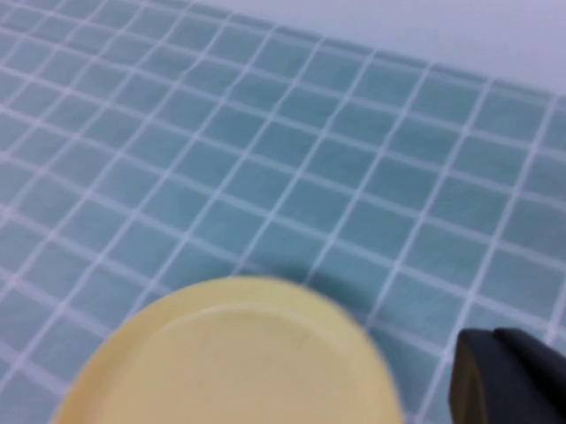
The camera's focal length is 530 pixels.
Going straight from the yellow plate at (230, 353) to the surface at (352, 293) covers 82 mm.
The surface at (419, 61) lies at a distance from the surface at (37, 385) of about 352 mm.
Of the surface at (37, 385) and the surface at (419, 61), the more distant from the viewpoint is the surface at (419, 61).
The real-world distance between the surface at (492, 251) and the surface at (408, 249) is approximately 48 mm.
